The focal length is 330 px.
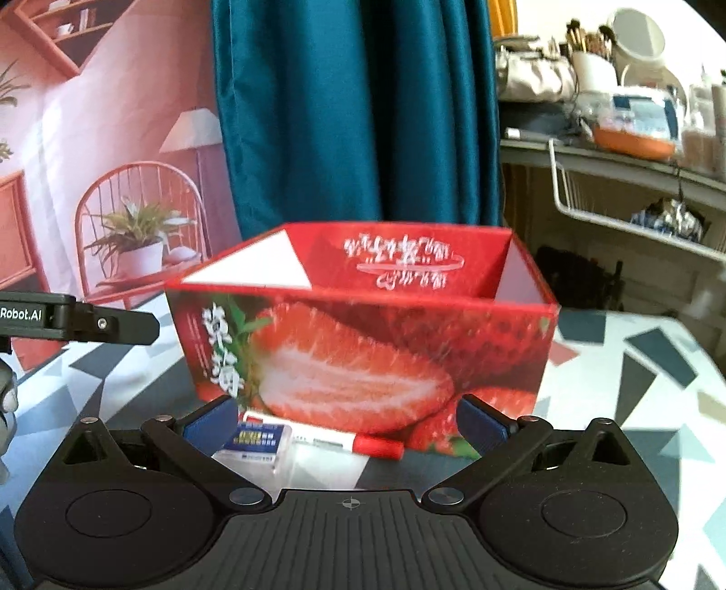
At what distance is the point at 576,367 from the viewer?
0.31m

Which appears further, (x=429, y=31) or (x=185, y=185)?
(x=185, y=185)

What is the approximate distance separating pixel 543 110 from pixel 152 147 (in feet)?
3.20

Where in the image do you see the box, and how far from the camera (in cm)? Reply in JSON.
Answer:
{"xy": [363, 350], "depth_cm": 21.9}

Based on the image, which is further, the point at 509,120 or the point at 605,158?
the point at 509,120

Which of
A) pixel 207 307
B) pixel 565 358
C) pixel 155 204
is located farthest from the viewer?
pixel 155 204

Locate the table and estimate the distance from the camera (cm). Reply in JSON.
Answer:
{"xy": [635, 386], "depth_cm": 26.2}

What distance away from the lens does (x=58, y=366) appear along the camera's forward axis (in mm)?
381

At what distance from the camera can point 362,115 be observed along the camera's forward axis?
412 mm

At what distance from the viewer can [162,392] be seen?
330 millimetres

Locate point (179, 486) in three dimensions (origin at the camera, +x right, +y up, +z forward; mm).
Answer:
(-33, -33, 54)

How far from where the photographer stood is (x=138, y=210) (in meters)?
0.81

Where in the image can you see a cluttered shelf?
(626, 150)

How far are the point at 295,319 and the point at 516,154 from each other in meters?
0.49

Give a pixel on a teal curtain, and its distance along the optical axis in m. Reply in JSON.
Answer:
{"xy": [354, 114], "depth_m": 0.410}

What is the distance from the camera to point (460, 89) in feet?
1.30

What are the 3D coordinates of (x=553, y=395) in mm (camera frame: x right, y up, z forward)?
(200, -76, 280)

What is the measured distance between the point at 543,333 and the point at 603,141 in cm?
41.6

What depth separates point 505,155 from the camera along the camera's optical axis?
49.0 centimetres

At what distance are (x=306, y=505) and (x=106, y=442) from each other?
0.171 ft

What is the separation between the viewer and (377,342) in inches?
8.40
